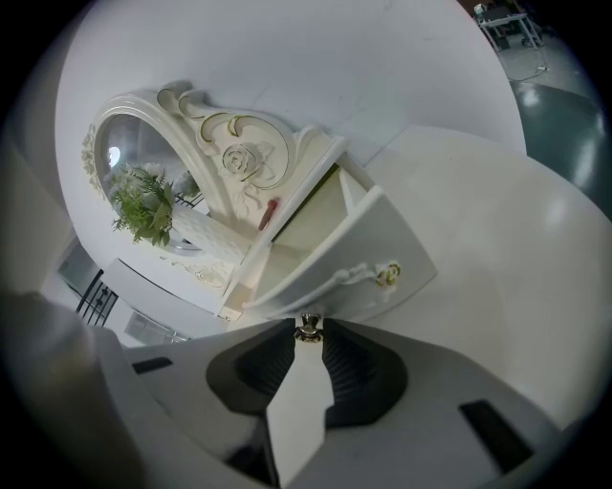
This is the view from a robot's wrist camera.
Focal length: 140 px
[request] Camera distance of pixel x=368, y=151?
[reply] That's 22.7 centimetres.
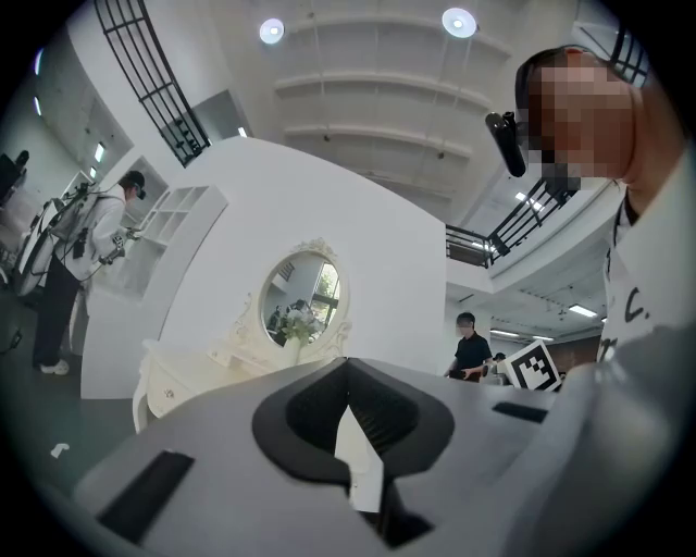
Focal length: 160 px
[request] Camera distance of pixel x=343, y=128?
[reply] That's 386.3 centimetres.
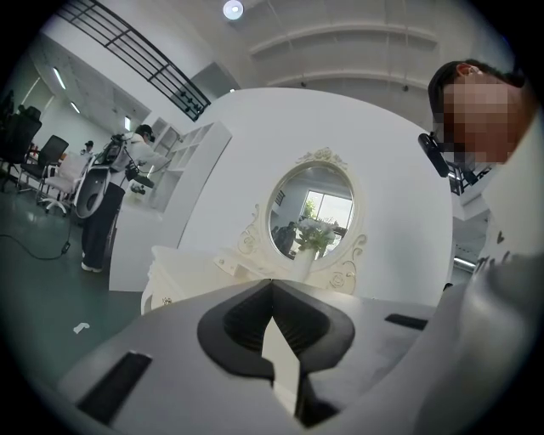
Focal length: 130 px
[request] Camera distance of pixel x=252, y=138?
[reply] That's 115.8 centimetres.
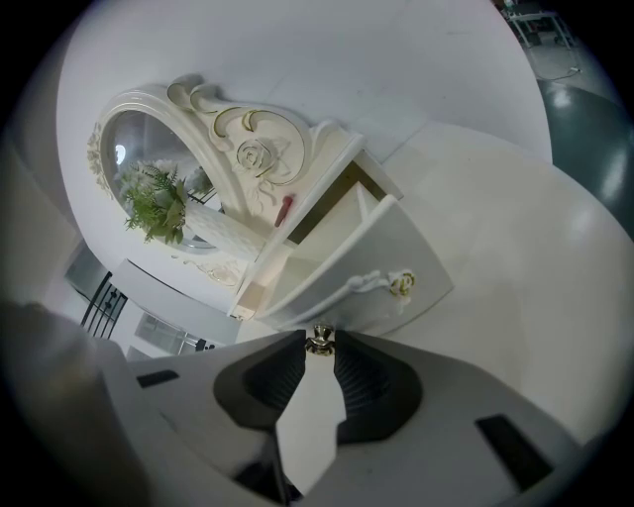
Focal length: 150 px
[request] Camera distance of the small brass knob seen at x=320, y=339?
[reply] That's 10.2 centimetres.
